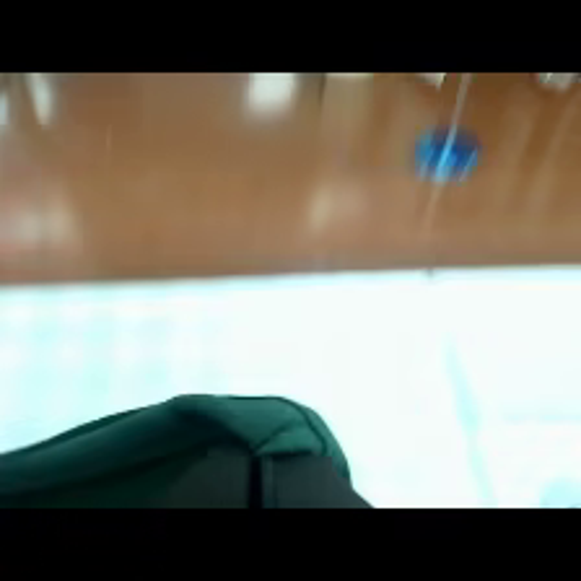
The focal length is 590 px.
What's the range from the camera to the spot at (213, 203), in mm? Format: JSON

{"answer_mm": 932}

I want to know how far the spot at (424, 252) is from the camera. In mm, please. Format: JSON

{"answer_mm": 889}

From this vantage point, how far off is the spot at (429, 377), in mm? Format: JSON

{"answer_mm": 769}

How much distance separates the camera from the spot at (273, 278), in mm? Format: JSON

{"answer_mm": 862}

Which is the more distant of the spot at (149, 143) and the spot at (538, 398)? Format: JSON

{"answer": "spot at (149, 143)"}

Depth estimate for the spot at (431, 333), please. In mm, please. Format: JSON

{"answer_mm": 807}

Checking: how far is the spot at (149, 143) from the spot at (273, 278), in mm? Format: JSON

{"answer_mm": 314}

